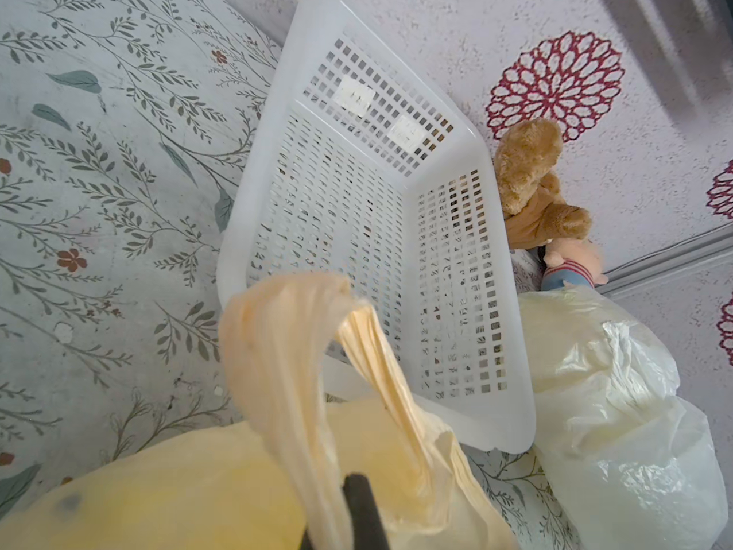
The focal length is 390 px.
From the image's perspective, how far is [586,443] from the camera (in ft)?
1.265

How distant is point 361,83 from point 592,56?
1.011 ft

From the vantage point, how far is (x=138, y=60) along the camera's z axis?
30.9cm

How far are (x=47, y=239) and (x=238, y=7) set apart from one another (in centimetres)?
35.5

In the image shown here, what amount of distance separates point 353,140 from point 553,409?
0.348 meters

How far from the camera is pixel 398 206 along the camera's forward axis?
473 millimetres

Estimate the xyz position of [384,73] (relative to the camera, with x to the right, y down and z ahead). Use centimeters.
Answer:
(1.7, -19.6, 40.2)

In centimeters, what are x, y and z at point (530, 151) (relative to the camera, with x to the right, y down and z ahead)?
(17.8, -12.7, 42.8)

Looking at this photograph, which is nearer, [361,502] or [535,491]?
[361,502]

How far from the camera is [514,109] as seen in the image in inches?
21.70

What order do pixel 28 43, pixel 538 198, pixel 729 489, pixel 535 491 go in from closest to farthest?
pixel 28 43 → pixel 535 491 → pixel 538 198 → pixel 729 489

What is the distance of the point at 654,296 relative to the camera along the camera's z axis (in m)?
0.809

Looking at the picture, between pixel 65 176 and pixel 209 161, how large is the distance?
103mm

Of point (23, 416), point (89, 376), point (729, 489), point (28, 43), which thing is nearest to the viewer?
point (23, 416)

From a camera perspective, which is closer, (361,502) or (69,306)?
(361,502)

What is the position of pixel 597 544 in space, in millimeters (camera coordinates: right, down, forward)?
(241, 263, 410)

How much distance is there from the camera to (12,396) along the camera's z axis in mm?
184

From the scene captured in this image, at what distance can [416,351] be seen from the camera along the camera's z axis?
1.257ft

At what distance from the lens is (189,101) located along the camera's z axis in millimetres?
327

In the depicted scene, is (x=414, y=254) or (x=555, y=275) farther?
(x=555, y=275)

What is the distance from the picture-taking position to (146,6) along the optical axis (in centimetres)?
33.7

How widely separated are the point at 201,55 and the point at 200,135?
0.092 metres

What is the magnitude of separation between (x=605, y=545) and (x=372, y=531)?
461 millimetres
